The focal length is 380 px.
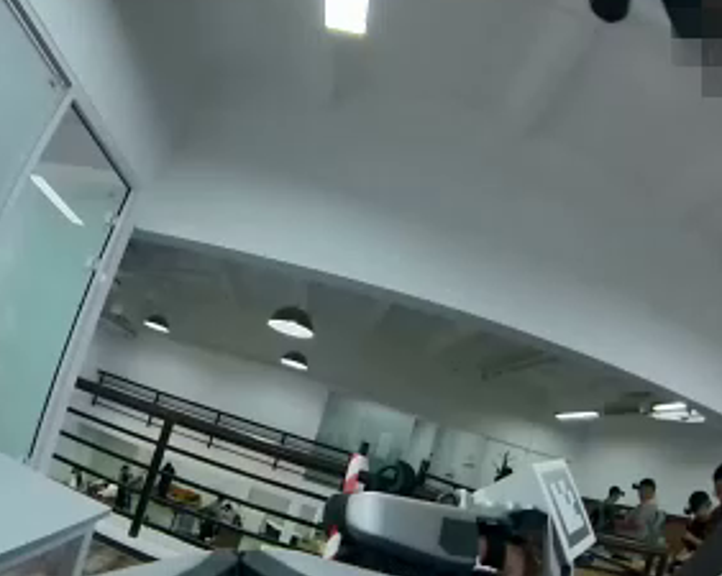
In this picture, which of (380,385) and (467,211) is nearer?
(467,211)

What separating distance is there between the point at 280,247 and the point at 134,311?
3114mm

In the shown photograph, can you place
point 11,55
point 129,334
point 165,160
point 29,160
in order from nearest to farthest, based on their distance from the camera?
1. point 11,55
2. point 29,160
3. point 165,160
4. point 129,334

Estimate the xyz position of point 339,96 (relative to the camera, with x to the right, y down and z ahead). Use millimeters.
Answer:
(-118, -1581, 3163)

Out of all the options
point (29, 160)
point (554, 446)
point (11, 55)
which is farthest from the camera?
point (554, 446)

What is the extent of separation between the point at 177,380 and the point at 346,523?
4948 mm

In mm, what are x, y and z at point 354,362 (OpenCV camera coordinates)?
(-63, 962, 5069)

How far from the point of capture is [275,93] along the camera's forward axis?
3034 millimetres

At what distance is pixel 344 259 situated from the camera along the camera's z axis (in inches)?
103.95

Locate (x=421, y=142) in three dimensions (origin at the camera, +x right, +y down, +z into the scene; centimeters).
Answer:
(49.3, -113.7, 312.5)

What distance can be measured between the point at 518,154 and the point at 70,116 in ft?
10.501

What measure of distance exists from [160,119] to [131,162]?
45.9cm

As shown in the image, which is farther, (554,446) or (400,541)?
(554,446)

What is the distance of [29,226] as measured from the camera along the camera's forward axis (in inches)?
58.27

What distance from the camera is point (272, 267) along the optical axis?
104.24 inches

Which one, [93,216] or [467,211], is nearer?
[93,216]

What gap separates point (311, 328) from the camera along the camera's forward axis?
4.148 metres

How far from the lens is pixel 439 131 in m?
3.192

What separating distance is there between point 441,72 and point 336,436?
155.78 inches

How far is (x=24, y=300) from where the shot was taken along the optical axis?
4.989 ft

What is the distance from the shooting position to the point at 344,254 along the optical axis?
2.655 m

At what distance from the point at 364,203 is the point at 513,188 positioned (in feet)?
3.982

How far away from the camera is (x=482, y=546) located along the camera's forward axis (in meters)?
0.200
